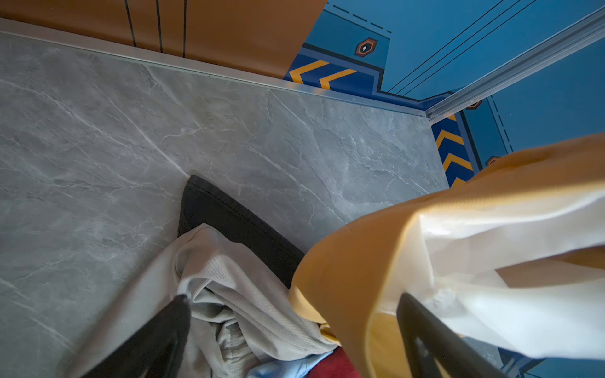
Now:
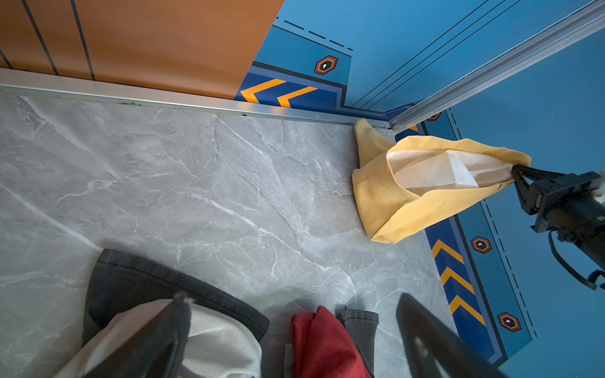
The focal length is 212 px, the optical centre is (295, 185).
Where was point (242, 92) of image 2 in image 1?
[290, 72]
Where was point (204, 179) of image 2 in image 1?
[259, 138]
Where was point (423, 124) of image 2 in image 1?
[462, 113]
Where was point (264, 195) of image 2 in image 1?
[305, 158]
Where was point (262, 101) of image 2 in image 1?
[306, 82]
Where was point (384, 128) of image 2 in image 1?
[420, 116]
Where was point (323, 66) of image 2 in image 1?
[363, 48]
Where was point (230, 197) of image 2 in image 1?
[278, 155]
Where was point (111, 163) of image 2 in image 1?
[196, 117]
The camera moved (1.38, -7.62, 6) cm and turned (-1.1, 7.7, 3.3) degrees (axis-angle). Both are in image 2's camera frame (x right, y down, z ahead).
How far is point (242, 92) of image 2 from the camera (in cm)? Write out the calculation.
Match in image 1: (290, 72)
Lens distortion: small, but non-square pixels can throw off triangulation
Estimated depth ≈ 40.5 cm
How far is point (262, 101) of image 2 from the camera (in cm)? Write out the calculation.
Match in image 1: (306, 82)
Lens distortion: small, but non-square pixels can throw off triangulation
Estimated depth ≈ 44.8 cm
